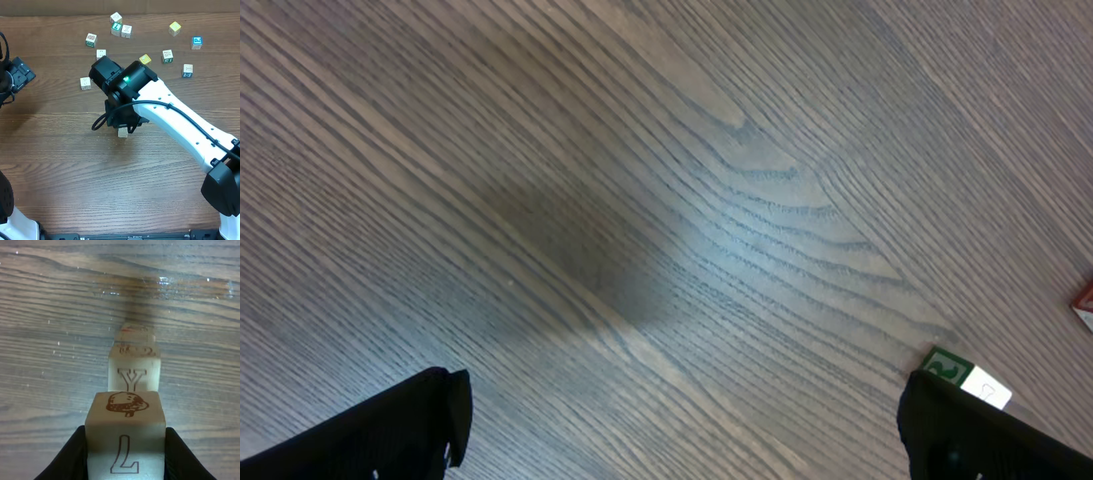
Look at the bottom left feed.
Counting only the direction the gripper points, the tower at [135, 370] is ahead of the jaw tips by 0.04 m.
